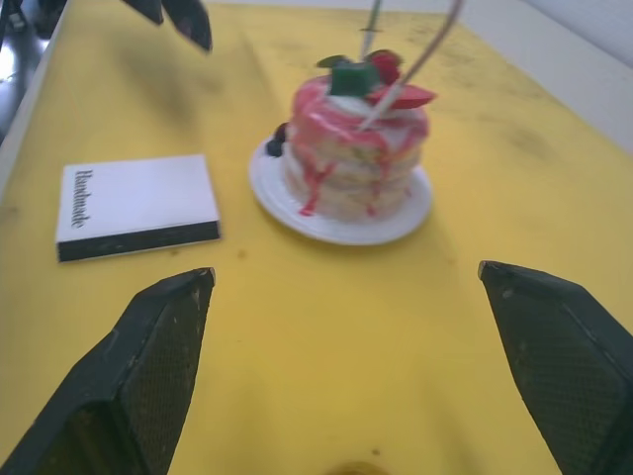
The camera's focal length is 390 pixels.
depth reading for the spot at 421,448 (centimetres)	16.1
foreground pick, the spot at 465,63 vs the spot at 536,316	spot at 536,316
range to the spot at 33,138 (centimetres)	25.9
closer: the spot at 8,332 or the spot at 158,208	spot at 8,332
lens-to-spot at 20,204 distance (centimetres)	22.0
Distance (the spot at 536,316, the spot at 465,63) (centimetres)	44.2
